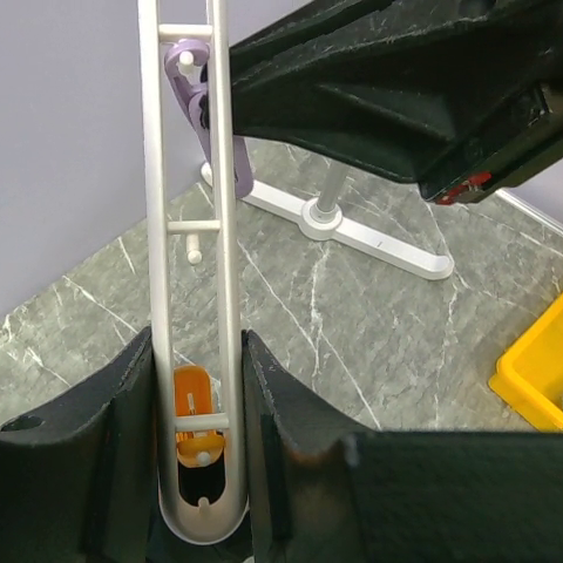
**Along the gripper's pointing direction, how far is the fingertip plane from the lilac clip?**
around 0.056 m

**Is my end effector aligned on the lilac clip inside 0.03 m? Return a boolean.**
false

